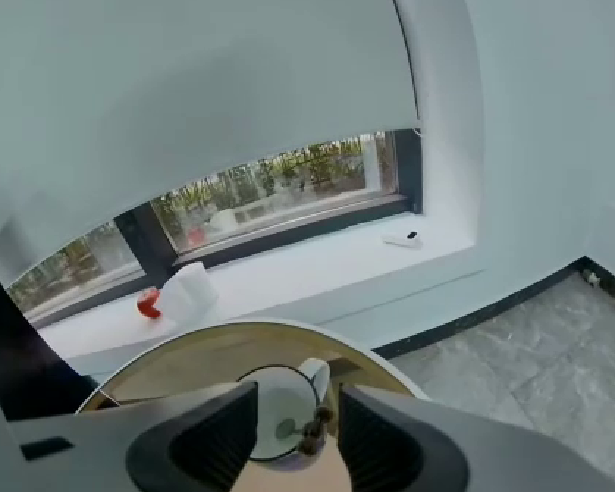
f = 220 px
The distance from the camera to the point at (397, 96) is 516 millimetres.
Between the point at (408, 206) and the point at (239, 429), the one more in the foreground is the point at (239, 429).
For the point at (307, 328) versus the point at (261, 97), closer to the camera is the point at (307, 328).
